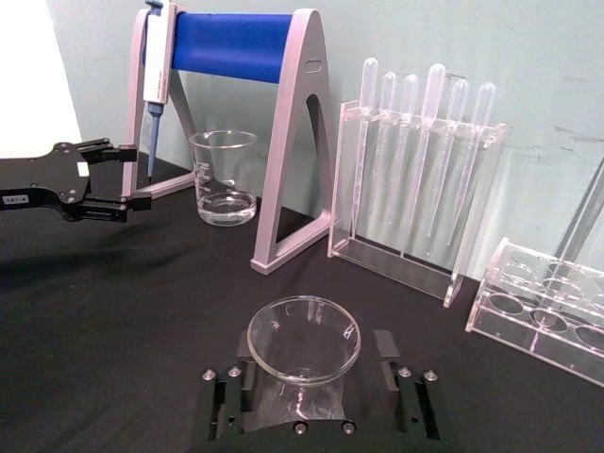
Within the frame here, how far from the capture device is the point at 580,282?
355 mm

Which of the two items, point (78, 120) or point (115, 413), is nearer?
point (115, 413)

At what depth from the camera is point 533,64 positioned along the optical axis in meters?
0.328

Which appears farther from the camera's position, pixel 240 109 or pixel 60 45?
pixel 60 45

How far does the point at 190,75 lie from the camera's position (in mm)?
626

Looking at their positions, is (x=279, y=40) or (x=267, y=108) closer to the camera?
(x=279, y=40)

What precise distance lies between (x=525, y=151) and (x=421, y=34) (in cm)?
15.6

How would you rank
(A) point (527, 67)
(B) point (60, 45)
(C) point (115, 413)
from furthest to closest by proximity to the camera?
(B) point (60, 45), (A) point (527, 67), (C) point (115, 413)

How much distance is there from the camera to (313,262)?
450 millimetres

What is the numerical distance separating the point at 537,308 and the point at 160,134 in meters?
0.680

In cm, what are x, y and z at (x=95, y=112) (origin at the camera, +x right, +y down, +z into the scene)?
(-48.5, -27.2, 87.7)

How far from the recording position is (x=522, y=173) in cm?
36.5

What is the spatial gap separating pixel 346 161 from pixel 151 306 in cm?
25.9

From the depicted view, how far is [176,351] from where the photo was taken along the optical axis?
1.057 ft

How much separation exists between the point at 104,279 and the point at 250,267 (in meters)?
0.160

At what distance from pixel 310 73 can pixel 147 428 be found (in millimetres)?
343

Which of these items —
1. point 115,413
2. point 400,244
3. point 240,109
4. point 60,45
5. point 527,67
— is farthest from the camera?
point 60,45

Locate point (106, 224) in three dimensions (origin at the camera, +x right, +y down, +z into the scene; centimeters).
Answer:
(-26.8, -0.4, 51.2)

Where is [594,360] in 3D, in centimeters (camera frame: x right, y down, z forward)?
(25.4, 11.6, 31.8)

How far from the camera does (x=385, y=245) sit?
0.491 meters

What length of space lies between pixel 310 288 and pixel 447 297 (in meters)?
0.144

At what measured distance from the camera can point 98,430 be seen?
0.256 metres

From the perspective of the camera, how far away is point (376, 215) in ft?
1.586
